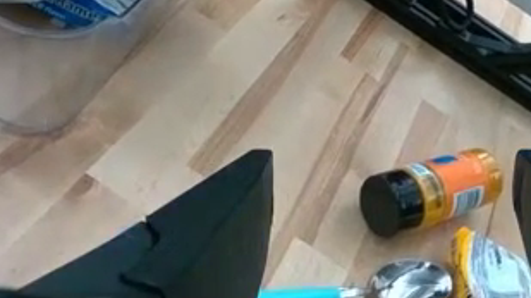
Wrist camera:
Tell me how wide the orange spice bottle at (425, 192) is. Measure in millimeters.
Roughly 43 mm
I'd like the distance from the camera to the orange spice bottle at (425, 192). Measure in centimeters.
Roughly 39.0 cm
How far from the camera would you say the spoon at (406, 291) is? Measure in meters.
Roughly 0.364 m
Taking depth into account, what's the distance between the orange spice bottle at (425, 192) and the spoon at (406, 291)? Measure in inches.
Roughly 2.7 in
